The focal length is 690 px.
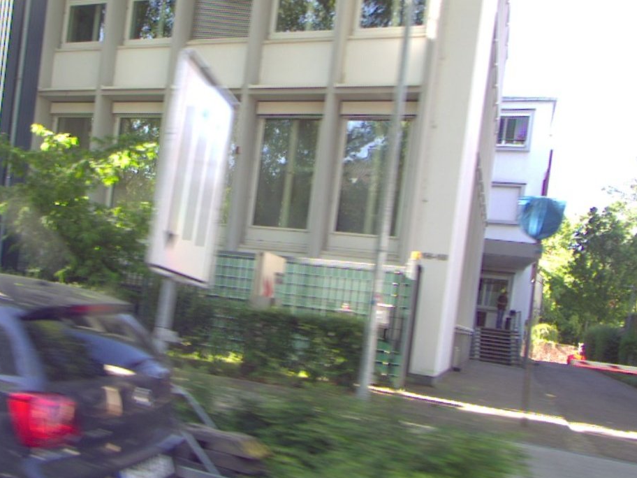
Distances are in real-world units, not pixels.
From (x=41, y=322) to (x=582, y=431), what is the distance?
33.9 ft

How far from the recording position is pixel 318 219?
14372mm

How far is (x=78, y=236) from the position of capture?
1163 centimetres

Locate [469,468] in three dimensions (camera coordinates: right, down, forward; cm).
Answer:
(107, 160, 512)

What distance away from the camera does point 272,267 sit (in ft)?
38.7

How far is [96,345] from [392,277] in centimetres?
1112

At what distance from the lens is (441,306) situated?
46.5 feet

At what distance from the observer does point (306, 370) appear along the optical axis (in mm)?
10293

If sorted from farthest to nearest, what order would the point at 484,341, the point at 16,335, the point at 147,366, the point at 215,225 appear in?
1. the point at 484,341
2. the point at 215,225
3. the point at 147,366
4. the point at 16,335

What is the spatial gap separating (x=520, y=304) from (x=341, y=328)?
1088 inches

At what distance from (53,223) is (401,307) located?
250 inches

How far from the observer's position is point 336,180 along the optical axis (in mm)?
14942

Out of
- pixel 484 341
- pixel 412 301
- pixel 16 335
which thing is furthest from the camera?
pixel 484 341

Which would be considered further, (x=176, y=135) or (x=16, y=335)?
(x=176, y=135)

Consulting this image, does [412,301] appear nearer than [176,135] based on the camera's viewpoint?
No

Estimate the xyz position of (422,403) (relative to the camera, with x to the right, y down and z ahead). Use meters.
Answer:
(1.68, 2.62, 11.71)

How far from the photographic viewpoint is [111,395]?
3.18 meters

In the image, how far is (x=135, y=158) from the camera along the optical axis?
12.3 meters

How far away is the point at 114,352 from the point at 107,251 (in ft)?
28.3

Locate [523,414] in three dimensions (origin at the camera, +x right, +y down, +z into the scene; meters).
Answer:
(3.39, 2.87, 12.30)

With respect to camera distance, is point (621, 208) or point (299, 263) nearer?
point (299, 263)

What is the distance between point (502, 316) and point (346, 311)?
80.1 feet

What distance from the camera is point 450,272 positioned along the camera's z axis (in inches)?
568
